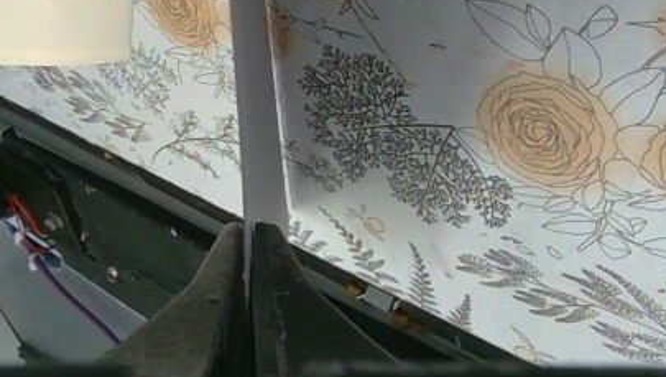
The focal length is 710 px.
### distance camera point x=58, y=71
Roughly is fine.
About 15 in

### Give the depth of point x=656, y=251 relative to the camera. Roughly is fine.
About 8 in

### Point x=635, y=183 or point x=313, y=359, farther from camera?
Point x=635, y=183

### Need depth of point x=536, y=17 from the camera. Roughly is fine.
About 7 in

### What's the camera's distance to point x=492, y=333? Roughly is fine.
About 11 in

